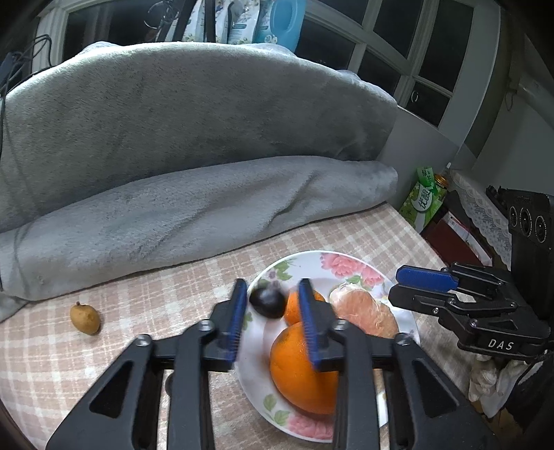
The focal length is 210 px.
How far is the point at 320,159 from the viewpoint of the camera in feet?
0.882

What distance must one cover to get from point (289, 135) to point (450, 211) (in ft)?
2.692

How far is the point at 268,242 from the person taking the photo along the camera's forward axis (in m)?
0.249

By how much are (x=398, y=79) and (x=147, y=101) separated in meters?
1.961

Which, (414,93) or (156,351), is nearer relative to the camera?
(156,351)

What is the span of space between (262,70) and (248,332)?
0.226 m

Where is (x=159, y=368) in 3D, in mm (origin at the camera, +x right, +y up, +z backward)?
(-46, -55, -63)

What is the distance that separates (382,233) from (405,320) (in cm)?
17.0

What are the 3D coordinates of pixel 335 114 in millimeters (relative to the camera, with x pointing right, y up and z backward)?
(81, 151, -241)

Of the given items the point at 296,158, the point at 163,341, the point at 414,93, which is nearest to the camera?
the point at 163,341

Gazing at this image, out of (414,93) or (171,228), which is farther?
(414,93)

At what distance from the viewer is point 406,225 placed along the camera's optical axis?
1.125 ft

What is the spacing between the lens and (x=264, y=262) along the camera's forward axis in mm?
228

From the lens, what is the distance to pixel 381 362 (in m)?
0.064

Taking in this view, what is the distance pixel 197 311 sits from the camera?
6.79 inches

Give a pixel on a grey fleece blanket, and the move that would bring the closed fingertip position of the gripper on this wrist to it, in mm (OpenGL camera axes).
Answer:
(194,145), offset (-76, 116, -54)

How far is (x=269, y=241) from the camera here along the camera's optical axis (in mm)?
250

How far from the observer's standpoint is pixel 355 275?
208mm

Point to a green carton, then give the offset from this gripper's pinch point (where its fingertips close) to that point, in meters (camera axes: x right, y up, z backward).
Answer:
(423, 197), offset (0.491, 0.140, -0.434)
